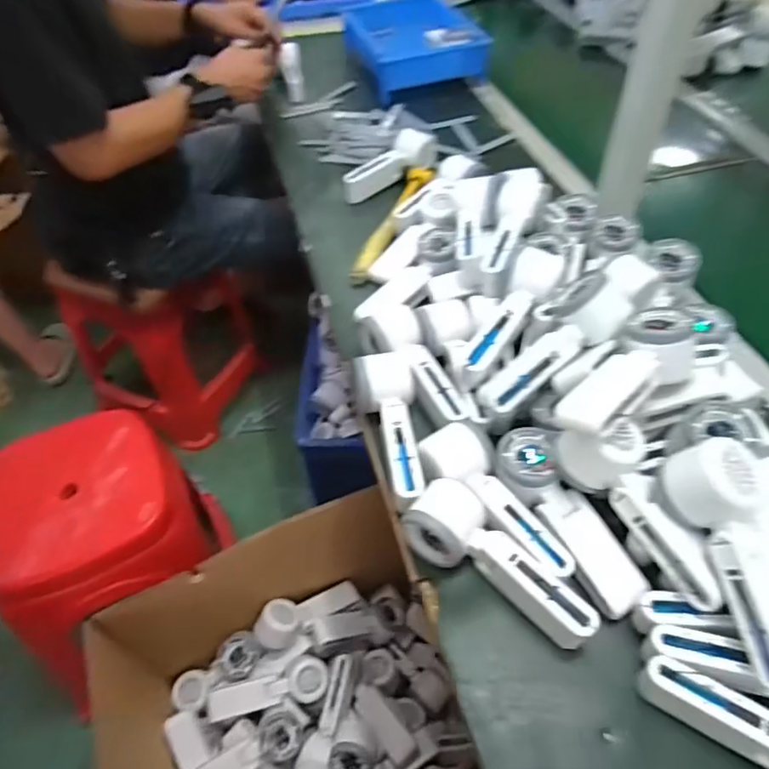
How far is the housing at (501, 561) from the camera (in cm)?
47.8
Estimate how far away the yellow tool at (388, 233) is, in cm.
81.0
